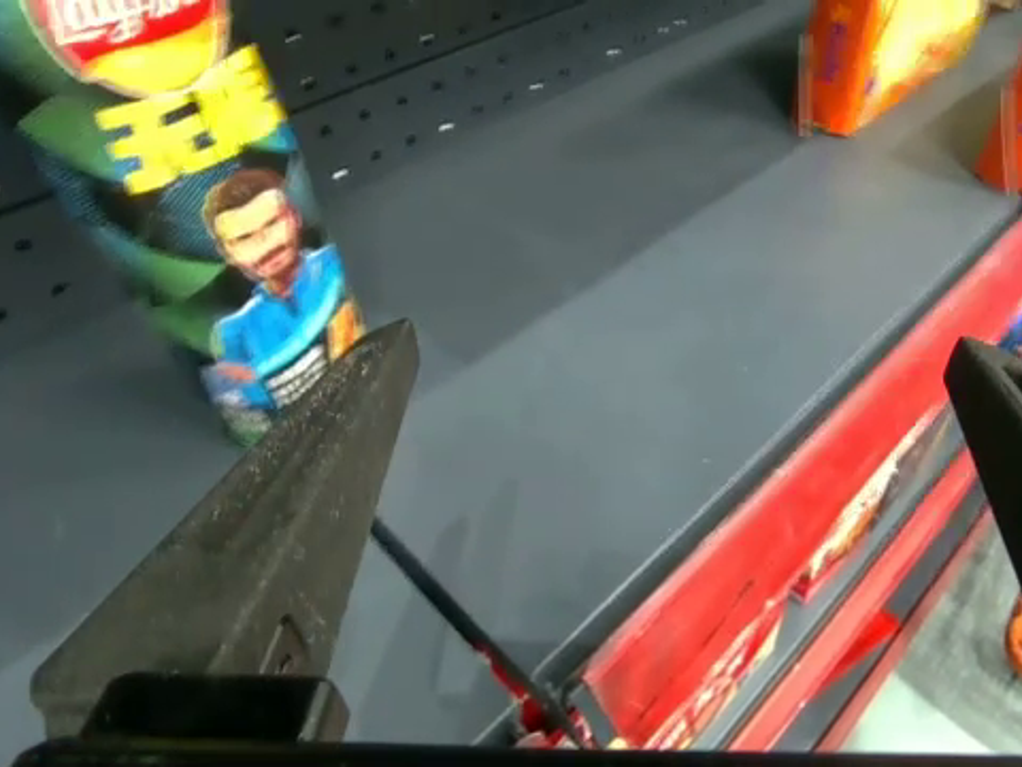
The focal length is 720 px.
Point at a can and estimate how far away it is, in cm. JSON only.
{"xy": [145, 107], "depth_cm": 18.2}
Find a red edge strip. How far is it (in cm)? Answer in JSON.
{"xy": [648, 670], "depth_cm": 23.1}
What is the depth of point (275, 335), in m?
0.24
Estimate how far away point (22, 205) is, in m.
0.30
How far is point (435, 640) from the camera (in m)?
0.23
